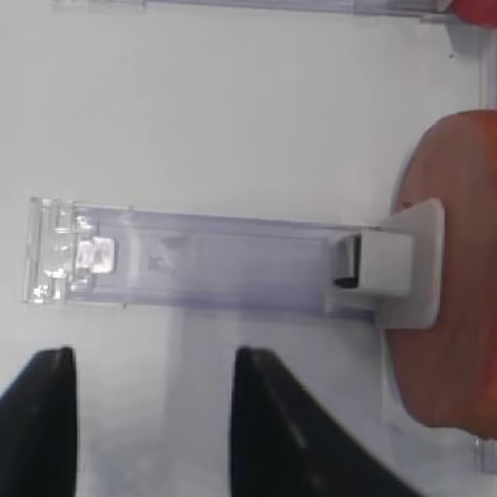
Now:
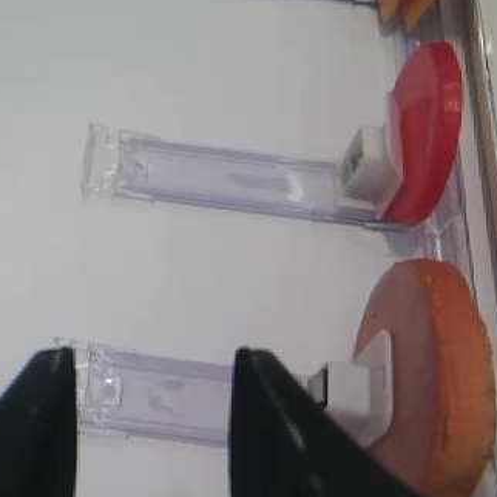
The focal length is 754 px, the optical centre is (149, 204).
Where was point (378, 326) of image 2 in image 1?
[430, 188]
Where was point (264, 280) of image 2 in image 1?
[288, 103]
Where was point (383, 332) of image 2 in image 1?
[435, 202]
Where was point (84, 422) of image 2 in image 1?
[72, 295]
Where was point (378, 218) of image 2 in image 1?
[442, 9]
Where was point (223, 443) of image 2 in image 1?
[235, 307]
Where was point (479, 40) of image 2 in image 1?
out of view
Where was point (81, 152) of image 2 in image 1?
out of view
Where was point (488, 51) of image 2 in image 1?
out of view
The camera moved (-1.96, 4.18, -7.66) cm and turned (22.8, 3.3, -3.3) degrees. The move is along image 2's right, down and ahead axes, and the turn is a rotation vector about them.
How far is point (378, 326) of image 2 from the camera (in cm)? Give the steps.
Same point in image 1: (430, 188)
Lens distortion: small
Without the rotation = (430, 188) rotated by (-22.8, -3.3, 3.3) degrees = (392, 516)
Disparity in y = 516 - 326 = 190 px
Pixels from centre = 516 - 204 = 312 px
Depth = (focal length · move down - pixels from centre · move ahead) / disparity = (754 · 4.18 - 312 · (-7.66)) / 190 = (3151.72 - (-2389.92)) / 190 = 5541.64 / 190 = 29.2 cm
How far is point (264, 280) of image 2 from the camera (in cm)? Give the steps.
Same point in image 1: (288, 103)
Lens distortion: small
Without the rotation = (288, 103) rotated by (-22.8, -3.3, 3.3) degrees = (243, 415)
Disparity in y = 415 - 280 = 135 px
Pixels from centre = 415 - 204 = 211 px
Depth = (focal length · move down - pixels from centre · move ahead) / disparity = (754 · 4.18 - 211 · (-7.66)) / 135 = (3151.72 - (-1616.26)) / 135 = 4767.98 / 135 = 35.3 cm
